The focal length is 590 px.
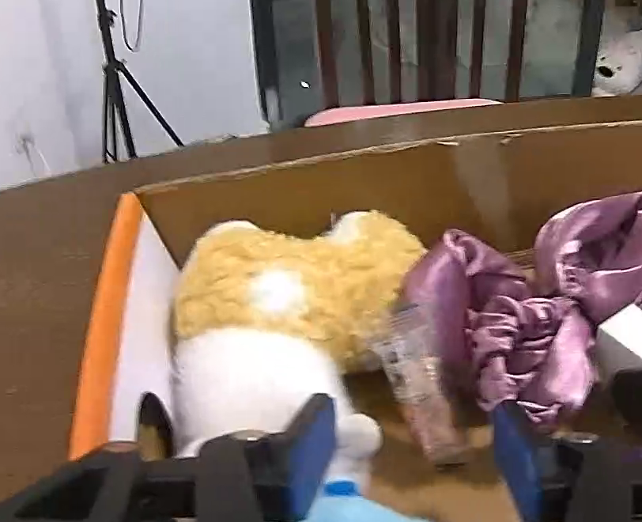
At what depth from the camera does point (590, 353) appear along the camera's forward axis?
0.193 m

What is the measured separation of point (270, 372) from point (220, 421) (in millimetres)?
21

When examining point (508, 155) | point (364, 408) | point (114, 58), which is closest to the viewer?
point (364, 408)

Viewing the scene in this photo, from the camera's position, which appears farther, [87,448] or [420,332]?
[420,332]

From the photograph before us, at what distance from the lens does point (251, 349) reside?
0.179m

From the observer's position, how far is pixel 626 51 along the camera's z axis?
211.3 centimetres

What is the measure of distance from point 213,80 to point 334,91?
791 mm

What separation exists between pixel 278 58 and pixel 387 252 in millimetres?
1721

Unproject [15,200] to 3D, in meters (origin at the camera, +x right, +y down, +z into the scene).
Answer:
(-0.216, -0.042, 0.375)

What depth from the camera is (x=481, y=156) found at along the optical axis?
241 mm

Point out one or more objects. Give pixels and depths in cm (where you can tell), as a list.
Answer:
- orange-rimmed cardboard box [103,311]: 17.1 cm
- clear wrapped packet [419,382]

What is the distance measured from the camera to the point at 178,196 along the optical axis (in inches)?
8.99

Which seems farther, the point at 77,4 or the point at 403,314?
the point at 77,4

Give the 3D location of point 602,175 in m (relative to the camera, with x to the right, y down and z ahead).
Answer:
(0.130, -0.041, 0.253)

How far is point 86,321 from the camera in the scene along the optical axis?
27.3 centimetres

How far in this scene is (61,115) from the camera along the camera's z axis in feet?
5.202

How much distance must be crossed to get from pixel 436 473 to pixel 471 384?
1.39 inches

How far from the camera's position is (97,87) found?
5.308ft
